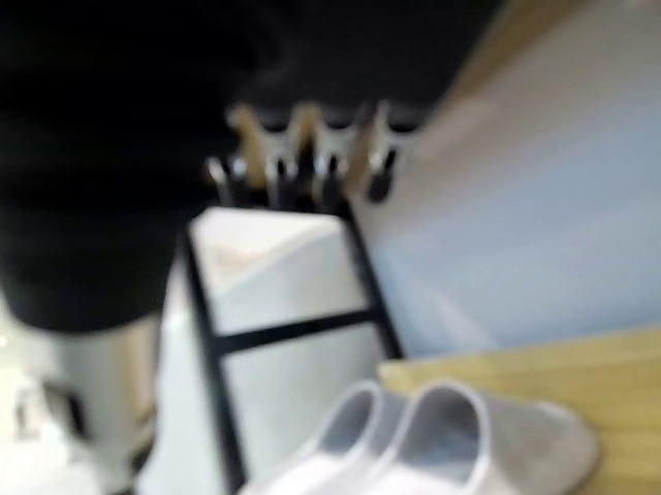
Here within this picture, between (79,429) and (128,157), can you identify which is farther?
(79,429)

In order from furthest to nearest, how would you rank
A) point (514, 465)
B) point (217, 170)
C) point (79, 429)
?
1. point (514, 465)
2. point (217, 170)
3. point (79, 429)

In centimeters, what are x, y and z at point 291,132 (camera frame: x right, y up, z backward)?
(-0.9, 4.9, -12.3)

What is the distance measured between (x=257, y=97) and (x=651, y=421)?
12.43 inches

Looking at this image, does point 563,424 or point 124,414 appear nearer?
point 124,414

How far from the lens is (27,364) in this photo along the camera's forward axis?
7.6 cm

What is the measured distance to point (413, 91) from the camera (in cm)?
7.4

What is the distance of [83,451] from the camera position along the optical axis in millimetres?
96

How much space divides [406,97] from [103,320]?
85 mm

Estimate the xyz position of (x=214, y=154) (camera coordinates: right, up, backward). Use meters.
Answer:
(-0.019, 0.021, -0.062)

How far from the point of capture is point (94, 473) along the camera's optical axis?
0.106 meters

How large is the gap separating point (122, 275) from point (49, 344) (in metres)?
0.025

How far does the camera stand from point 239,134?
0.063 m

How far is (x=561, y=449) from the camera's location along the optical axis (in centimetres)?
21.4

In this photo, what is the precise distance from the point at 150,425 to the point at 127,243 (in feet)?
0.231

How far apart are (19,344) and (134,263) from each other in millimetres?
34

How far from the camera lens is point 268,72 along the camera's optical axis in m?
0.061

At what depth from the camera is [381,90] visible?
0.236 feet

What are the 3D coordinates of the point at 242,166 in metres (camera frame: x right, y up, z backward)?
(-0.032, 0.043, -0.144)

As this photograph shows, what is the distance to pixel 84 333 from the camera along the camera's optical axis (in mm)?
73

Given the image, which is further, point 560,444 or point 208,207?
point 560,444

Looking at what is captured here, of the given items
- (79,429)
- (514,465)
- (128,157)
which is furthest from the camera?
(514,465)
